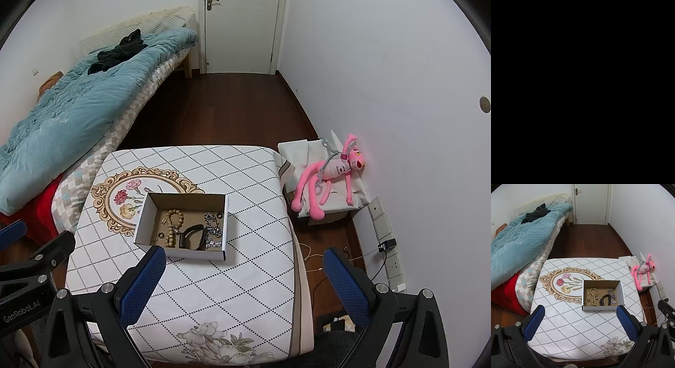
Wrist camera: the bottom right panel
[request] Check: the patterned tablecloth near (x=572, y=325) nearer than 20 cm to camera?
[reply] no
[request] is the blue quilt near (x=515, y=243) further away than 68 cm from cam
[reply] no
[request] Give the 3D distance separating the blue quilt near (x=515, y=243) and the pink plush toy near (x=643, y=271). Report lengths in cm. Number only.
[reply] 116.3
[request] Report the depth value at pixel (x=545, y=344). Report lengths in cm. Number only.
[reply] 26.2
